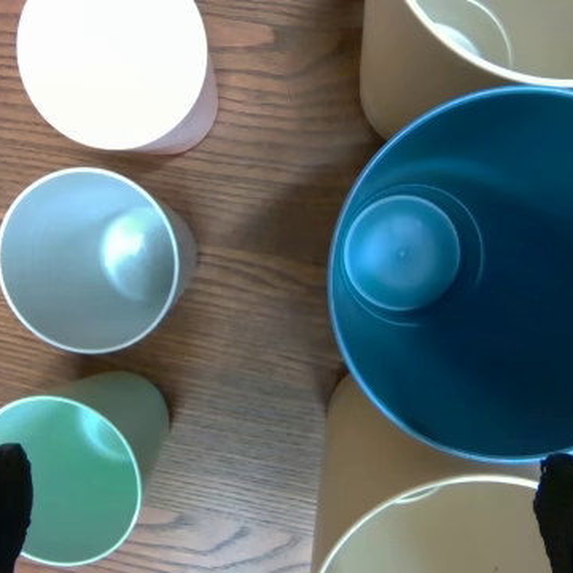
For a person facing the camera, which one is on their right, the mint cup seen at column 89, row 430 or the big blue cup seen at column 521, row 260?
the mint cup
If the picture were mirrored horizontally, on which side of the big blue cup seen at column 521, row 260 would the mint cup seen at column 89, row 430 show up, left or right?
right
